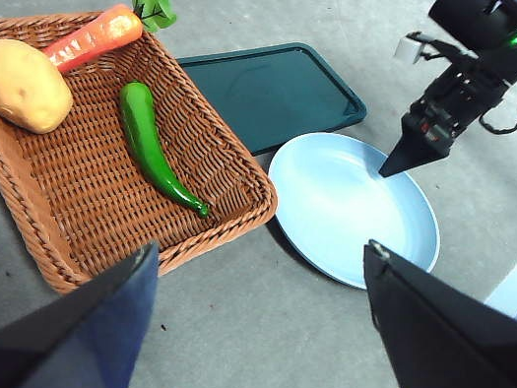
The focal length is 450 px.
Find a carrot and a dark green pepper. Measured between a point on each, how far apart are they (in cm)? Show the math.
Carrot: pixel (94, 35), depth ≈ 43.4 cm
Dark green pepper: pixel (149, 142), depth ≈ 41.2 cm
Difference across the image ≈ 11.9 cm
Depth difference = 43.4 - 41.2 = 2.2 cm
Distance = √(difference across the image² + depth difference²) = √(11.9² + 2.2²) = 12.1 cm
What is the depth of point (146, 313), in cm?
11.7
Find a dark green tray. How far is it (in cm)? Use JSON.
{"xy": [269, 91], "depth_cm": 57.5}
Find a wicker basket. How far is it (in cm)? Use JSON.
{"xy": [29, 215], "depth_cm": 30.5}
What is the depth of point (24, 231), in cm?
29.8
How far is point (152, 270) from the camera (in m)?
0.120
